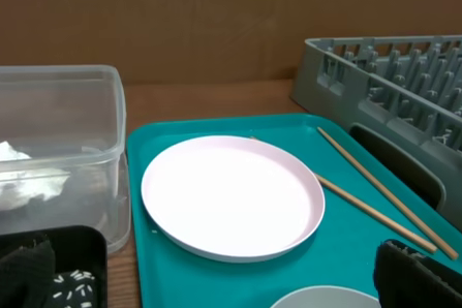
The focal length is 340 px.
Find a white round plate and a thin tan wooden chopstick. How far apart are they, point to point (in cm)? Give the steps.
White round plate: at (234, 199), depth ≈ 35.6 cm
Thin tan wooden chopstick: at (448, 250), depth ≈ 31.9 cm
Gap across the image ≈ 20.8 cm
Depth gap = 35.6 − 31.9 = 3.7 cm
Total distance = √(gap across the image² + depth gap²) = √(20.8² + 3.7²) = 21.1 cm
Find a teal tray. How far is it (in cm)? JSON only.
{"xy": [195, 287], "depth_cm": 26.9}
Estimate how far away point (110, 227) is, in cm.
28.0
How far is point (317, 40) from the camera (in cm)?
58.1
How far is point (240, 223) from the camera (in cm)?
32.7
